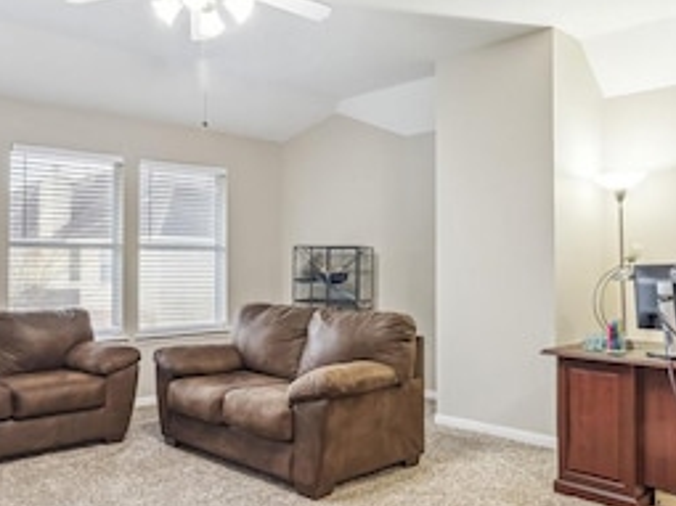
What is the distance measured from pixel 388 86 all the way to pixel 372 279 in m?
1.76

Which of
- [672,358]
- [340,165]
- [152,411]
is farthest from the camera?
[340,165]

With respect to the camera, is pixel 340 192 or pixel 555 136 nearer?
pixel 555 136

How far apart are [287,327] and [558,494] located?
6.69 ft

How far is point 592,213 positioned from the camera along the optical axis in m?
5.17

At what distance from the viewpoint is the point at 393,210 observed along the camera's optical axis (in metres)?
6.53

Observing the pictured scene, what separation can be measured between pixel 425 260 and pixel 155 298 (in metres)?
2.45

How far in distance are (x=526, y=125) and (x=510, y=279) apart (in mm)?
1059

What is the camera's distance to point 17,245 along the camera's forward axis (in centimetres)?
549

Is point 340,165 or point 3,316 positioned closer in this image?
point 3,316

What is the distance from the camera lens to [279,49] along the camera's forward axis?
518 centimetres

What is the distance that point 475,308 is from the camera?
5208 mm

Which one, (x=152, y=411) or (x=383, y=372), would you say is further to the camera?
(x=152, y=411)

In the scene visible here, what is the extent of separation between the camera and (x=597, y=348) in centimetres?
385

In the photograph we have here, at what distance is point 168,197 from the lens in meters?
6.47

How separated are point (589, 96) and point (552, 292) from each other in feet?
5.02

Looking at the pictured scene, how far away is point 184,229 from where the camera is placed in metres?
6.57

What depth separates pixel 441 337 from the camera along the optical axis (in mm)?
5368

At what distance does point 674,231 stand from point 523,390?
1.53 m

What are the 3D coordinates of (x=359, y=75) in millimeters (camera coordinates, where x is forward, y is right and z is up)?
(5838, 164, 1448)

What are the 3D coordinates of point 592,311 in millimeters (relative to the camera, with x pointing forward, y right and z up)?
(5124, 1799, -418)

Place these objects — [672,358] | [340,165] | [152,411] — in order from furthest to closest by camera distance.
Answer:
[340,165]
[152,411]
[672,358]

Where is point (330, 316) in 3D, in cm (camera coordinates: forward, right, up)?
(465, -6, -42)
